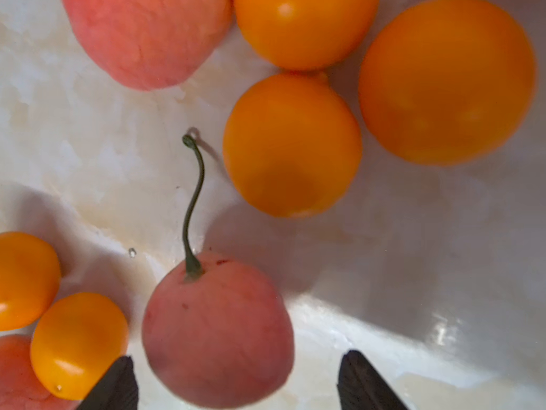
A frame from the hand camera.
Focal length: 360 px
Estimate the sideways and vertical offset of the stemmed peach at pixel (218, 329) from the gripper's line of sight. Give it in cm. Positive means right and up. -0.4, +1.9
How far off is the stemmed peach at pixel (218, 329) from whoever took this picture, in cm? 8.4
